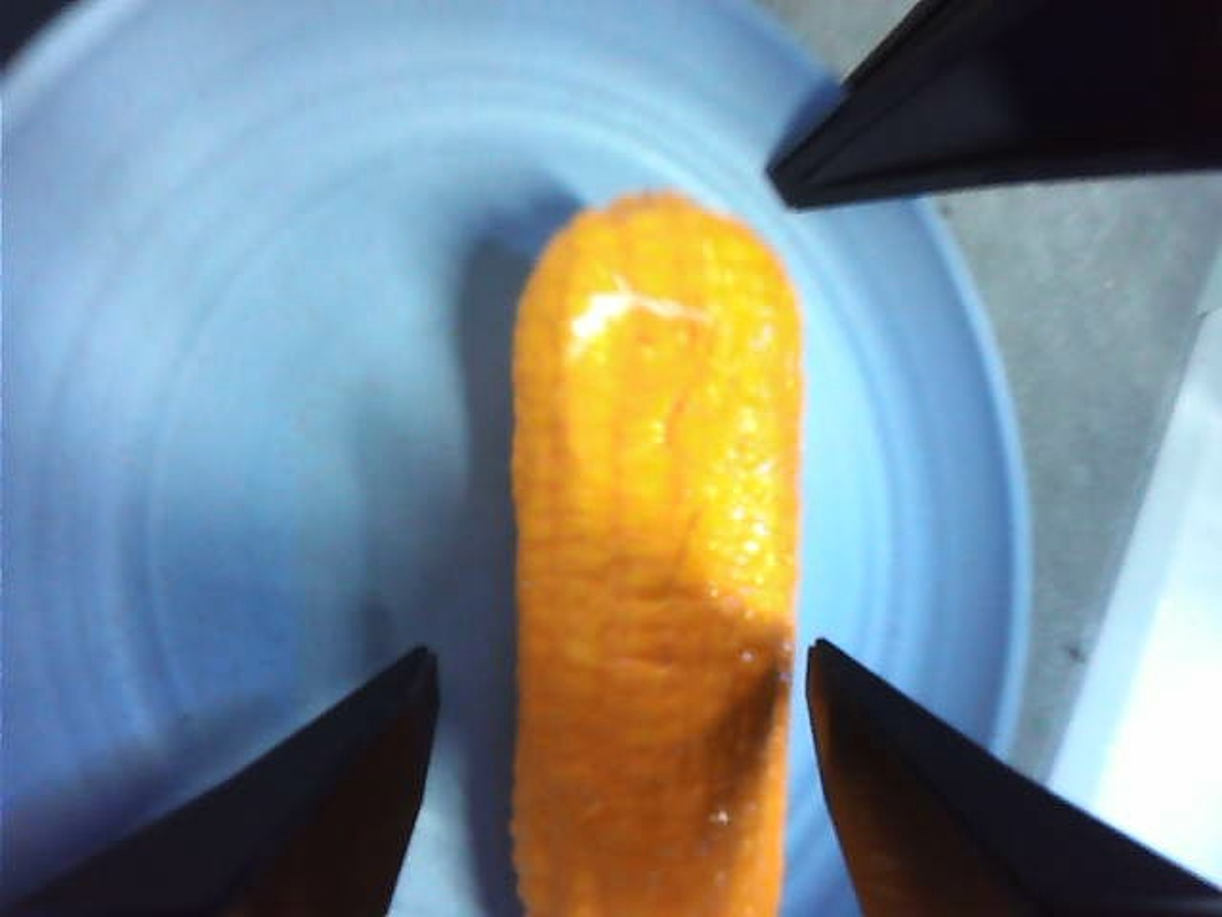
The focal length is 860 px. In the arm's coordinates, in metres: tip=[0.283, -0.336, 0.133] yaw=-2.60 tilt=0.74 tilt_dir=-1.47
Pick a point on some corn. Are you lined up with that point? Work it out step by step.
Corn: pixel (659, 574)
Spot straight below the gripper: (629, 668)
Error right in the image ≈ 0.003 m
Error up in the image ≈ 0.013 m
Image right, in the arm's axes = (cos(yaw), sin(yaw)) = (cos(-2.60), sin(-2.60)) = (-0.857, -0.516)
Image up, in the arm's axes = (-sin(yaw), cos(yaw)) = (0.516, -0.857)
Move = error right * image right + error up * image up = 0.003 * (-0.857, -0.516) + 0.013 * (0.516, -0.857) = (0.004, -0.013) m
Goal = tip + move = (0.283, -0.336) + (0.004, -0.013) = (0.287, -0.349) m
Length of the move = sqrt(0.004^2 + (-0.013)^2) = 0.014 m
Lined up (within 0.02 m)? 0.014 < 0.02, so yes
